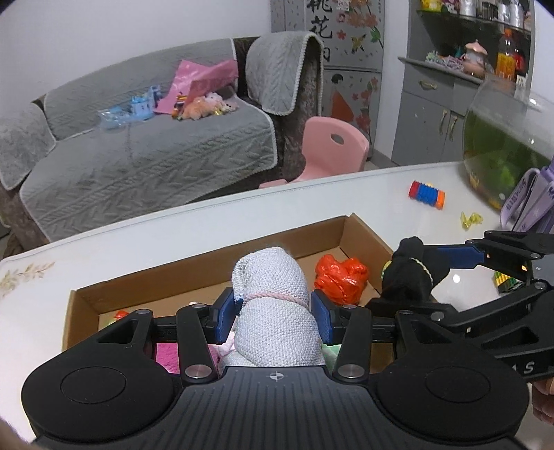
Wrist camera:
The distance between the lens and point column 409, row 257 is 143 mm.
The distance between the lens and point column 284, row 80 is 842 mm.
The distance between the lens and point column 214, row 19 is 1066 mm.
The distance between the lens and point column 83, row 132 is 1031 mm.
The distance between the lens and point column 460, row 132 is 828 mm.
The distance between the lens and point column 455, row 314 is 88 mm.
